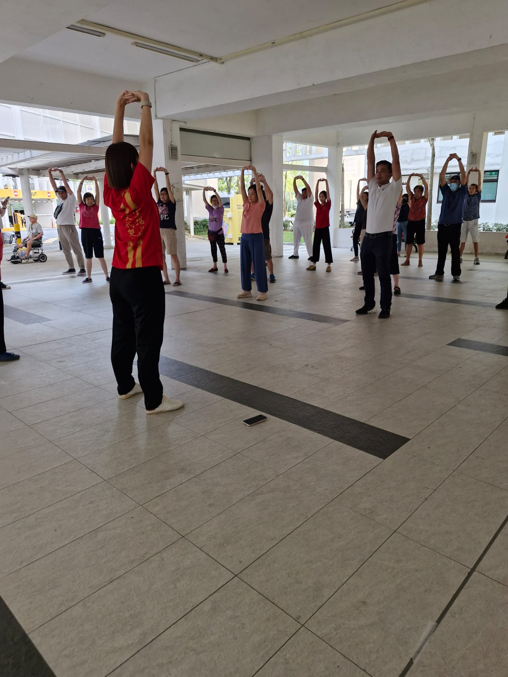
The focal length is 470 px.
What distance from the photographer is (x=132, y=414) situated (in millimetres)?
3078

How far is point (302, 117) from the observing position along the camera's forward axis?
11.3 m

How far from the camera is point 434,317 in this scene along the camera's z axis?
5.54 metres

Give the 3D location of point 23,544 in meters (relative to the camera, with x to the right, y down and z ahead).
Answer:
(-0.93, 0.83, 1.89)

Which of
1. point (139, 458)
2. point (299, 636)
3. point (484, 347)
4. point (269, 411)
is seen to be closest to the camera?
point (299, 636)

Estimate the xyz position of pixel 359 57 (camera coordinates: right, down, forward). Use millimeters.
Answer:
(1421, -3801, 6336)

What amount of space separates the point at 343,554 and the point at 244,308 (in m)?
4.67

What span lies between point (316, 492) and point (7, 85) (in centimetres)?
836

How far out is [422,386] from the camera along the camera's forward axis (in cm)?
345

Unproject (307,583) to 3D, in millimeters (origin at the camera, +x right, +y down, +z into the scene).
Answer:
(192, 872, 1666)

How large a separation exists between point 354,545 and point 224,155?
37.3 feet

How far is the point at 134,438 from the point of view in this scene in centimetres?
275

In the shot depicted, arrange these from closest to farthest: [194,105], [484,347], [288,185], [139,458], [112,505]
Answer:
[112,505]
[139,458]
[484,347]
[194,105]
[288,185]

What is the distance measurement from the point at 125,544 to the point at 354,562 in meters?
0.90

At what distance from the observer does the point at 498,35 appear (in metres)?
5.34

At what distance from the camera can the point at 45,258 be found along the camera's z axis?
1280cm

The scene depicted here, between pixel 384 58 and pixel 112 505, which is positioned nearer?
pixel 112 505

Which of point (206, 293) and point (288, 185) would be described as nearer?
point (206, 293)

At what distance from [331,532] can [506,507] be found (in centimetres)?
82

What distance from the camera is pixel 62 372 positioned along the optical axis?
3.89m

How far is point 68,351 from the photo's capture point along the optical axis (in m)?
4.45

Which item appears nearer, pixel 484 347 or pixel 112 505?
pixel 112 505

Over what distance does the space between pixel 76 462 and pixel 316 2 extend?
19.3ft
